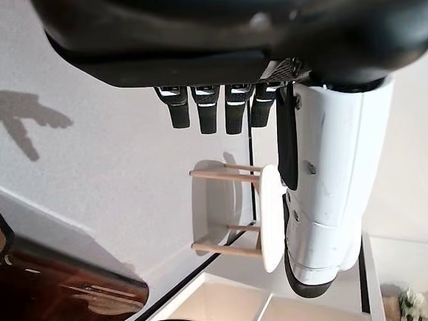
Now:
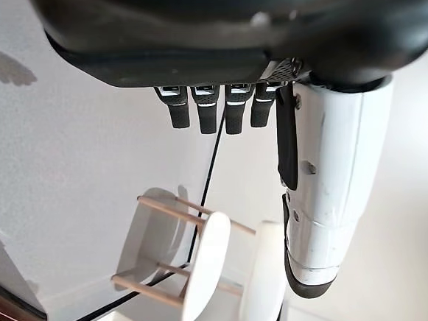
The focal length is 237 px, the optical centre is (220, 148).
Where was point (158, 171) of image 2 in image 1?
[200, 143]
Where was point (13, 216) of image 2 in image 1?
[92, 214]
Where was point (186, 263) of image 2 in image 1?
[253, 220]
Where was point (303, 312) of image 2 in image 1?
[383, 238]
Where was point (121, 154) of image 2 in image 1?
[161, 136]
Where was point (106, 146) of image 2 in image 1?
[146, 133]
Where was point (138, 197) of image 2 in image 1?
[190, 172]
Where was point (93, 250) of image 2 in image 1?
[167, 227]
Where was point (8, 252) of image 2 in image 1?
[100, 243]
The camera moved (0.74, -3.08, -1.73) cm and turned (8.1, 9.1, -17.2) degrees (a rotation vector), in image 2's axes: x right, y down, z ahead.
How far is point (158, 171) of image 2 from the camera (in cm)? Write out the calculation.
Same point in image 1: (200, 143)
Lens distortion: small
With the camera's turn undone = (200, 143) rotated by (-8.1, -9.1, 17.2) degrees = (159, 165)
Parallax in y = 165 - 171 = -6 px, too small to triangulate
Estimated depth ≈ 114.6 cm
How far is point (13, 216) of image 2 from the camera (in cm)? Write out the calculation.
Same point in image 1: (92, 214)
Lens distortion: small
With the camera's turn undone = (92, 214) rotated by (-8.1, -9.1, 17.2) degrees = (9, 207)
Parallax in y = 207 - 216 = -9 px, too small to triangulate
Estimated depth ≈ 62.7 cm
